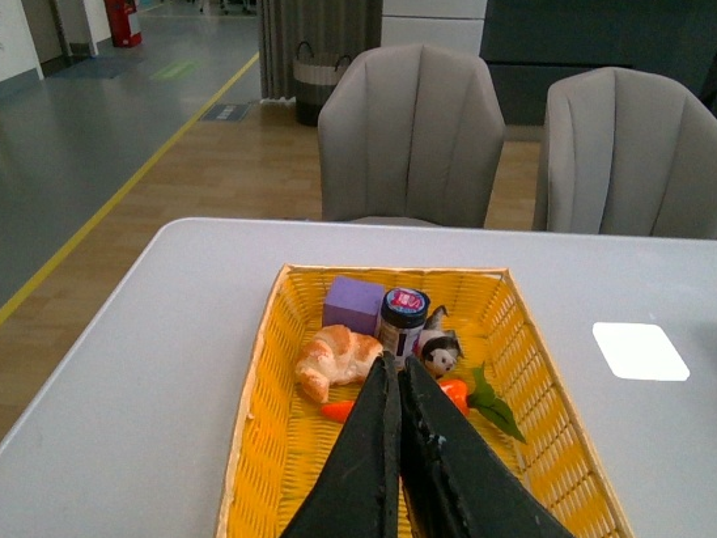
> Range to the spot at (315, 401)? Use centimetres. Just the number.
50.8
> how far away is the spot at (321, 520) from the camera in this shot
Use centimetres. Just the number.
6.1
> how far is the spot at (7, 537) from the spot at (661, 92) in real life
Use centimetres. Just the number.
138.0
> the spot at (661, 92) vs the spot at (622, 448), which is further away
spot at (661, 92)
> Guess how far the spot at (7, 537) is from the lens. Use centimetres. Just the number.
41.5
